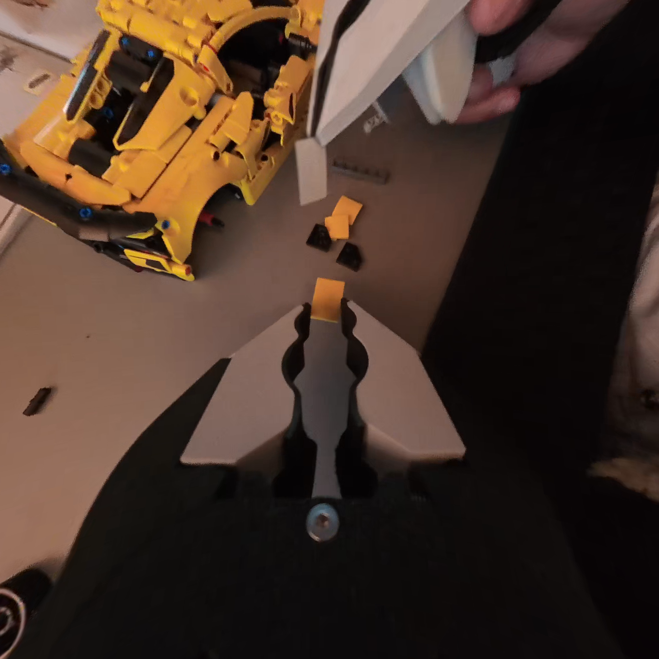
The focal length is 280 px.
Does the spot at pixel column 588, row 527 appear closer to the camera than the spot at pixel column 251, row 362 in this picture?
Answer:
no
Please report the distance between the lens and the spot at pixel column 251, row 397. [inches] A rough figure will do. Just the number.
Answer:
3
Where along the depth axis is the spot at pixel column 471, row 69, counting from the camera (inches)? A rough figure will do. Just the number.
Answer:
5
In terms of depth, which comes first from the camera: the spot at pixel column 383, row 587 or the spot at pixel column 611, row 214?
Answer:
spot at pixel column 383, row 587
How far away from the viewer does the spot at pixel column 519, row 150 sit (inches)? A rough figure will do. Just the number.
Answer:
8
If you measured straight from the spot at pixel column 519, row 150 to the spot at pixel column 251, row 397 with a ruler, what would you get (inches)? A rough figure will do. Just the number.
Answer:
9
